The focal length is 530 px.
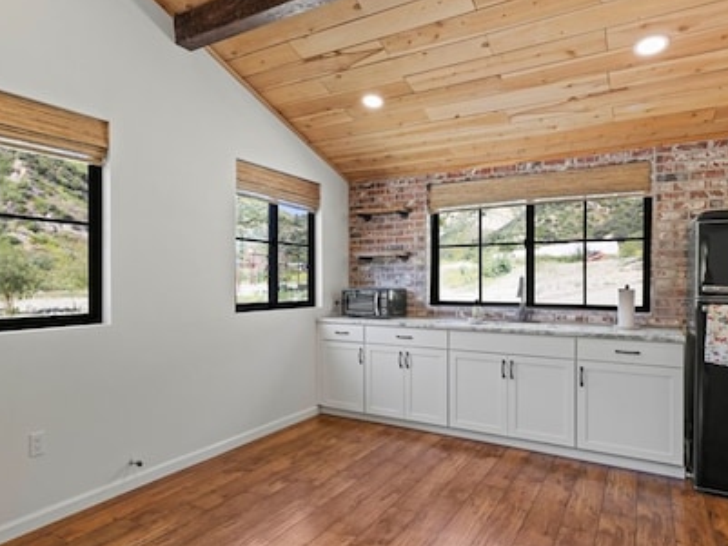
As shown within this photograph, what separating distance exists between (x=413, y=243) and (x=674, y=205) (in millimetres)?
2063

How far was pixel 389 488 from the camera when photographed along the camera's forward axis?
315 centimetres

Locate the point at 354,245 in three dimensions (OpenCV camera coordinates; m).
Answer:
(-0.11, -0.27, 5.32)

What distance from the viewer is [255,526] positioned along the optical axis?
2609mm

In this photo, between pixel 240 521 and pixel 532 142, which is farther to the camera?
pixel 532 142

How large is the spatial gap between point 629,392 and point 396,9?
279 cm

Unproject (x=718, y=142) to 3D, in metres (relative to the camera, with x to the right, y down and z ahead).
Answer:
(2.45, -0.90, 3.89)

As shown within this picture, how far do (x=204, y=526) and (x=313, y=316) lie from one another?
235 cm

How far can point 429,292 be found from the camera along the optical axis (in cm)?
499

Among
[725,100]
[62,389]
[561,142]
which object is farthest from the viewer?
[561,142]

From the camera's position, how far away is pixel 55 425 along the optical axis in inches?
103

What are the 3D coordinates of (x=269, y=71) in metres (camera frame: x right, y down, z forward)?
(-0.68, -1.43, 3.77)

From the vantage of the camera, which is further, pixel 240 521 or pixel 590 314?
pixel 590 314

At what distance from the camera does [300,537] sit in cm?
252

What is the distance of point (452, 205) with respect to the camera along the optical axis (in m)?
4.81

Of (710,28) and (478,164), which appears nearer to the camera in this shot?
(710,28)

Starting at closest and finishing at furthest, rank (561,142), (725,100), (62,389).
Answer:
(62,389)
(725,100)
(561,142)

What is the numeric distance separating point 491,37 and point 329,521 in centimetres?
285

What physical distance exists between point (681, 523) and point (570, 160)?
2.66 metres

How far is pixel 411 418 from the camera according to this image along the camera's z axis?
4.31 metres

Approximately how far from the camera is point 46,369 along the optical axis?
2.58 m

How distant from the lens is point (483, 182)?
468cm

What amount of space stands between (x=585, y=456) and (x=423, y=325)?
1.44m
